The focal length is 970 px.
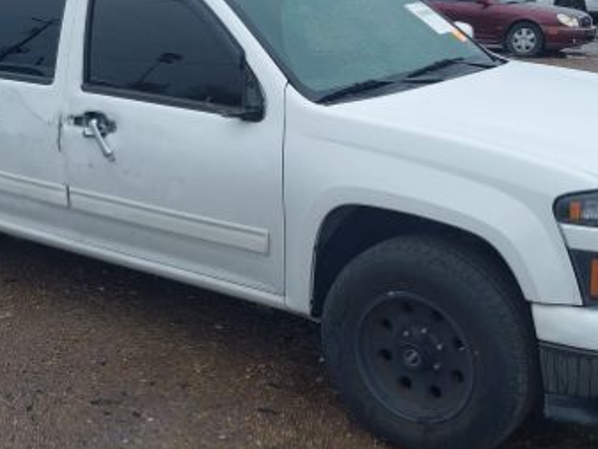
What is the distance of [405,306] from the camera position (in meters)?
3.53

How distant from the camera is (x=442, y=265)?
333 cm

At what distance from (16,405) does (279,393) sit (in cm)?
110

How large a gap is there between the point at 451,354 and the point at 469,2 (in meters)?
14.9

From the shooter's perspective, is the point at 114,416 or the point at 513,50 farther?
the point at 513,50

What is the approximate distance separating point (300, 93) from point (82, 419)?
5.19ft

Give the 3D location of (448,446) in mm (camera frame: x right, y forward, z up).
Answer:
(535, 3493, -795)

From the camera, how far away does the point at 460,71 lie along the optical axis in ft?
14.2

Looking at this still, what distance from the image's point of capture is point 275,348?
4587 millimetres

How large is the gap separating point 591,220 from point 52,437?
2196 millimetres

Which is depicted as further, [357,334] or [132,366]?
[132,366]

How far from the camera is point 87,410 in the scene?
400 cm

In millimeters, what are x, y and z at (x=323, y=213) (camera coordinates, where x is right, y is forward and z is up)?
(93, 3613, 40)

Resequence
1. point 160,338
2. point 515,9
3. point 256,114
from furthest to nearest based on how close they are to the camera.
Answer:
point 515,9 → point 160,338 → point 256,114

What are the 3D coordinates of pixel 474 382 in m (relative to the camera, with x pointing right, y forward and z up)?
(0.61, 3.35, -0.54)

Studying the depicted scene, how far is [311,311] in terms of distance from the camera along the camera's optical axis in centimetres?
387

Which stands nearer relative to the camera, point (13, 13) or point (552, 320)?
point (552, 320)

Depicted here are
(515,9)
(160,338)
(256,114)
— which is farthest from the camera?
(515,9)

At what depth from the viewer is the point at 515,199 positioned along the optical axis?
10.3ft

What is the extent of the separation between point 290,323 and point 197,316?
475 mm

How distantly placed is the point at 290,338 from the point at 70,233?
3.85ft

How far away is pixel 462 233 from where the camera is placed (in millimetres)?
3433

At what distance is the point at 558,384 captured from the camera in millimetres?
3179
